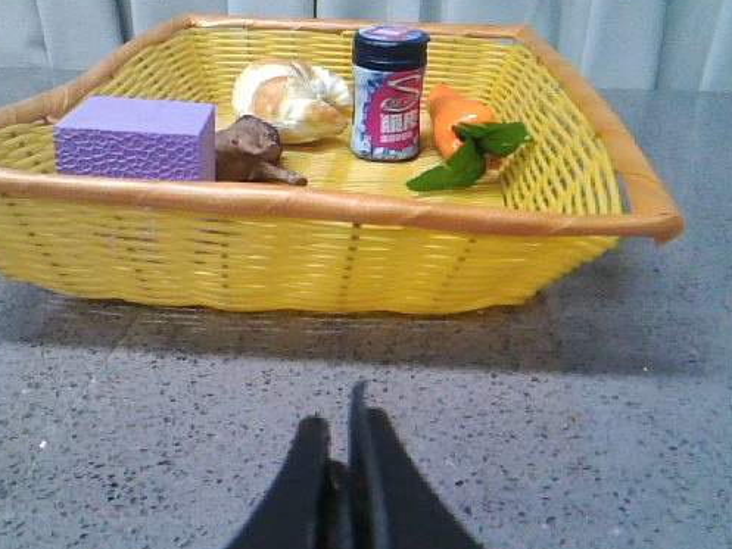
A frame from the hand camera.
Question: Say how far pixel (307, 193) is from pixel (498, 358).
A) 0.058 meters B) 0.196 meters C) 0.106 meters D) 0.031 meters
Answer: C

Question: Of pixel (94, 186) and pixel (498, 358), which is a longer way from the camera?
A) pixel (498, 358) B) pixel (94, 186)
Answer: A

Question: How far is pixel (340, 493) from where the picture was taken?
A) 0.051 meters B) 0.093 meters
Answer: B

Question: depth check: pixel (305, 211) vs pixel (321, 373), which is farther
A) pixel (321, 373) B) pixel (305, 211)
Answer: A

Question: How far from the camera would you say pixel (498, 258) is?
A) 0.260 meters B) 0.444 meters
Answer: A

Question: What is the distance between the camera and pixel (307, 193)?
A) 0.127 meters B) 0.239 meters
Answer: B

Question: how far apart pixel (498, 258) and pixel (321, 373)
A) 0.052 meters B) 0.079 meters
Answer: B

